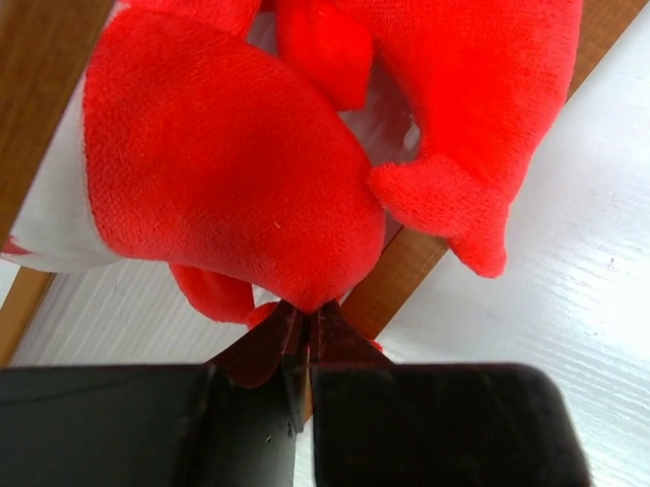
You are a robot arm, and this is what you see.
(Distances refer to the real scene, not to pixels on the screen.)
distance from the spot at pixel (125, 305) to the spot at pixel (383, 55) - 20.8 centimeters.
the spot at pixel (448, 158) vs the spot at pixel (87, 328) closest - The spot at pixel (448, 158).
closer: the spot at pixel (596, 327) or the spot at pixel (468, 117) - The spot at pixel (468, 117).
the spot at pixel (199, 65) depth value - 9.4 centimeters.
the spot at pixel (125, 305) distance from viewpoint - 24.0 centimeters.
